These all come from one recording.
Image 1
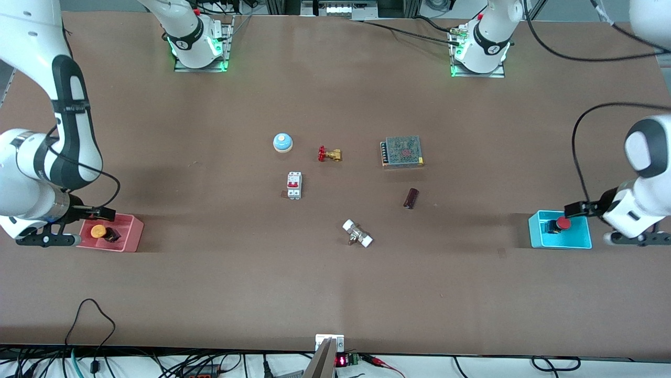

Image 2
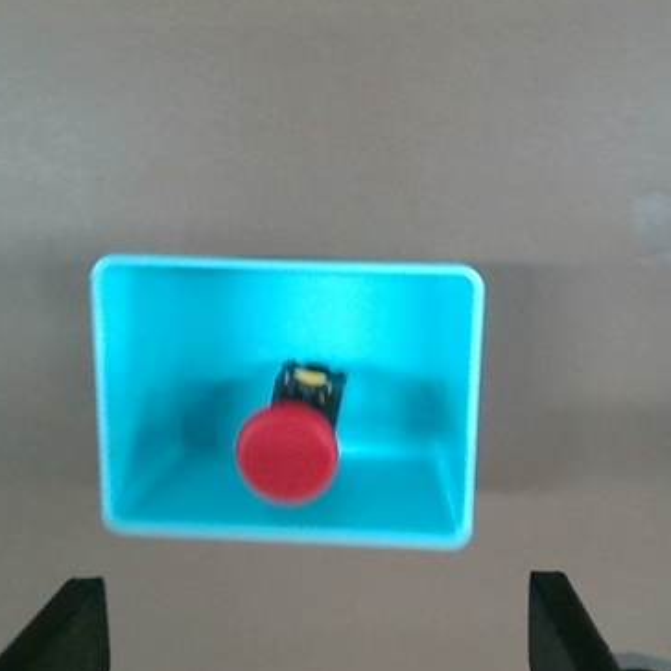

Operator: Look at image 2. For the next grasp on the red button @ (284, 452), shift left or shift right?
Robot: left
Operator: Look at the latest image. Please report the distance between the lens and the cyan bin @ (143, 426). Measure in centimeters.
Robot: 30.1 cm
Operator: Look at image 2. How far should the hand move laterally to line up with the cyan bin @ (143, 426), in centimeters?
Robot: left 8.4 cm
